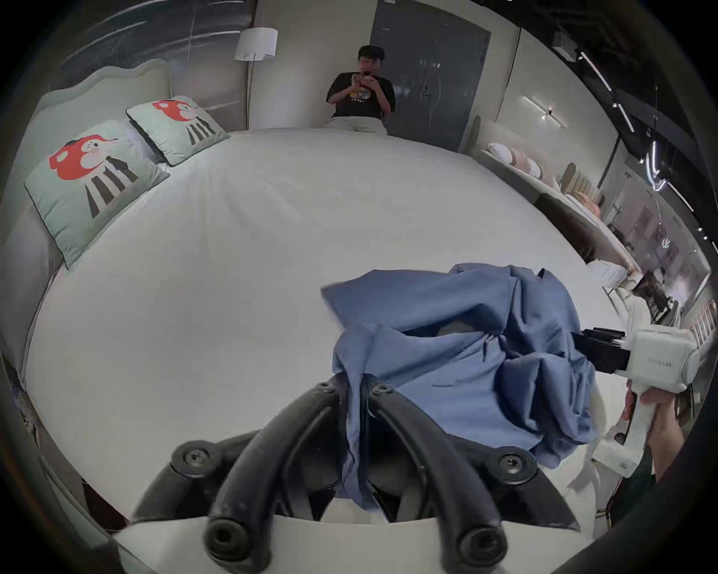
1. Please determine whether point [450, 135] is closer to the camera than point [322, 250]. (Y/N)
N
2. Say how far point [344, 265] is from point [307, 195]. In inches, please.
Roughly 7.9 in
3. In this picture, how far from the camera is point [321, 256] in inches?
Roughly 10.5 in
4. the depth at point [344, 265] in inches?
Roughly 10.3 in
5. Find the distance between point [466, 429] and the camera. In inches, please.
Roughly 5.5 in
